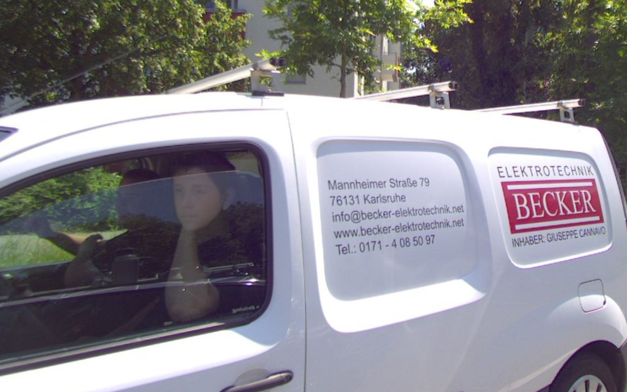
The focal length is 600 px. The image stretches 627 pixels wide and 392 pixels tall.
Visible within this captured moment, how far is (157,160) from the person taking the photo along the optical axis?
1.89 meters

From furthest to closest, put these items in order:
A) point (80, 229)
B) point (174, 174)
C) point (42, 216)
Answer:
point (80, 229) → point (42, 216) → point (174, 174)

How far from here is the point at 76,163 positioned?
1.71 m

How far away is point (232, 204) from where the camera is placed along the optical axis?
2082mm

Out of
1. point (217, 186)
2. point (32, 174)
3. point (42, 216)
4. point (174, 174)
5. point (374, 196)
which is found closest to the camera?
point (32, 174)

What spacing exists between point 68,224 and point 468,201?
1.82 meters

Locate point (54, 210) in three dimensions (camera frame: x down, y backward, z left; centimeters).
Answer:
(5, -296, 117)

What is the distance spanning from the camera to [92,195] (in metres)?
1.71

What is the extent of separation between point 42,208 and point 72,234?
17 centimetres

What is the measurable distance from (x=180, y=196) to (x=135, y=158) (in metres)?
0.18

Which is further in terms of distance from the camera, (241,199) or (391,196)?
(391,196)

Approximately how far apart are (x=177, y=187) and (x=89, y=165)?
24cm

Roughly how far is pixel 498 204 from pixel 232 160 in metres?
1.13

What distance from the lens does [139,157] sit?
6.00 ft

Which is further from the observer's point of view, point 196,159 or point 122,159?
point 196,159

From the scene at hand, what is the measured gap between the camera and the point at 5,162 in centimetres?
167

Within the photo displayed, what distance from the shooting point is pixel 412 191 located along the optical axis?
222 centimetres

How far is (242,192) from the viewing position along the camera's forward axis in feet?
6.99

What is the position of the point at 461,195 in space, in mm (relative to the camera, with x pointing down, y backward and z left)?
(0, -2420, -617)

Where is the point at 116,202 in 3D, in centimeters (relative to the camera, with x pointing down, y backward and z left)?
(1, -186, 56)

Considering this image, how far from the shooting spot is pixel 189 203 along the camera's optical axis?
2.11m

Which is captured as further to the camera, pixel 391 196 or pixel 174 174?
pixel 391 196

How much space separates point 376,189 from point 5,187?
1140 mm
